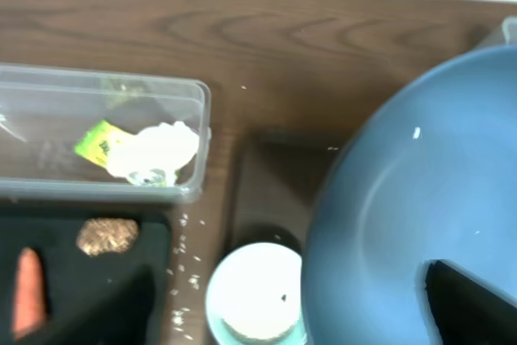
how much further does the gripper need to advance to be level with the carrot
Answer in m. Roughly 0.181 meters ahead of the tips.
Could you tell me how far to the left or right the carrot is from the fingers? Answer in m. 0.279 meters to the left, roughly.
